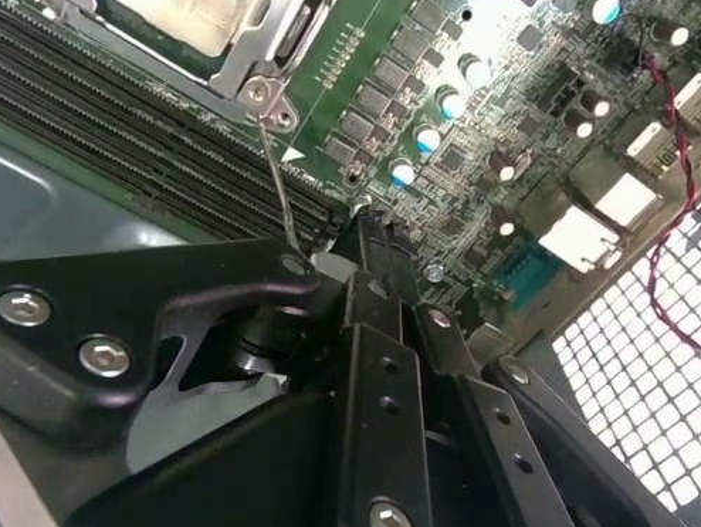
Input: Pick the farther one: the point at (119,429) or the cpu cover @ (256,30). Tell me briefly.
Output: The cpu cover @ (256,30) is further.
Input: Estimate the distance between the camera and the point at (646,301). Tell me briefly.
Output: Somewhere near 17.2 centimeters.
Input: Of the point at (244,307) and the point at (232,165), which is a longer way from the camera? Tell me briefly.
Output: The point at (232,165) is the farther one.
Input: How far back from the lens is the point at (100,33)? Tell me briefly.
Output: 18.1 centimeters or so.
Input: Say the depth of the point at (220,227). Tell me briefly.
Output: Somewhere near 21.8 centimeters.
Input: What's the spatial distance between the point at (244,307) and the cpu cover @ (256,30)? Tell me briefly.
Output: About 10.9 centimeters apart.
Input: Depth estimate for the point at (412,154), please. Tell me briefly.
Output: It's roughly 20.3 centimeters from the lens.
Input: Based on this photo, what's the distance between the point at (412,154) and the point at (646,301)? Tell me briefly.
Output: Approximately 9.0 centimeters.
